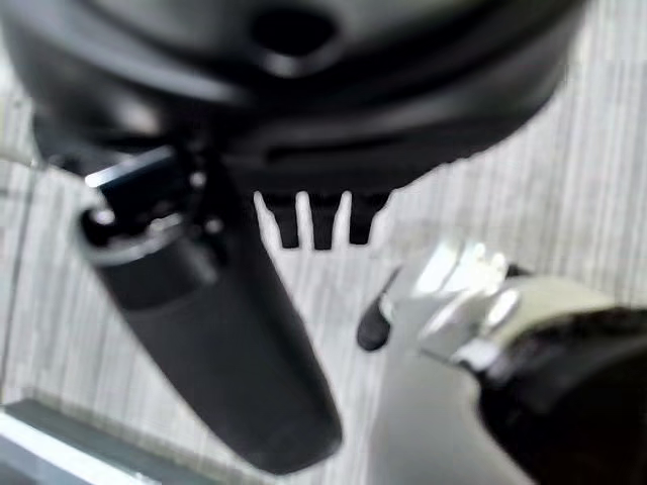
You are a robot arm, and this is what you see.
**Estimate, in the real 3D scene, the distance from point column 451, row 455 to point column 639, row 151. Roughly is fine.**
648 mm.

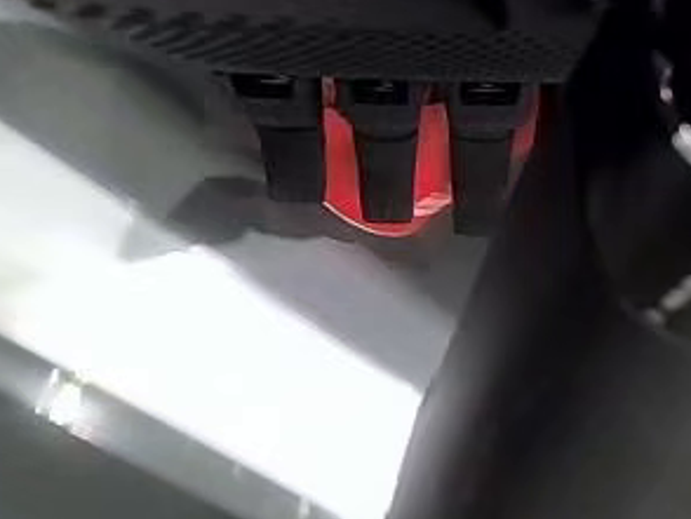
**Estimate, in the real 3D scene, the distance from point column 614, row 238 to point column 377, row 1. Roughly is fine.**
28 mm.

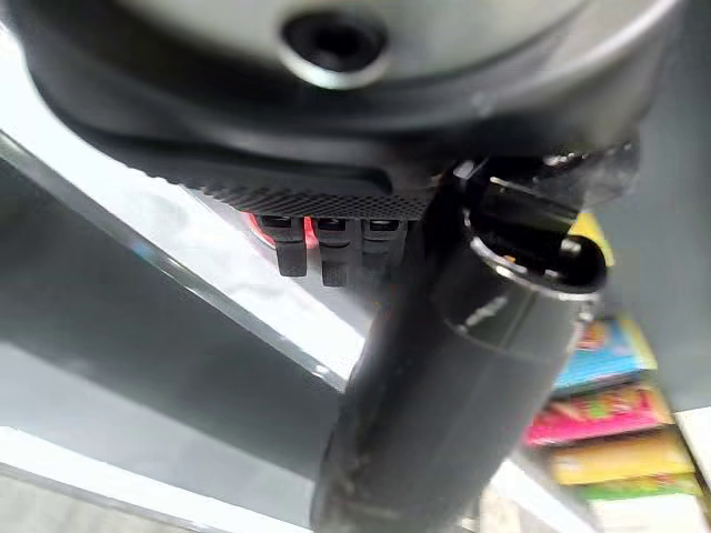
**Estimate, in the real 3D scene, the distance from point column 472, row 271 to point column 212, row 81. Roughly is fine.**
42 mm.

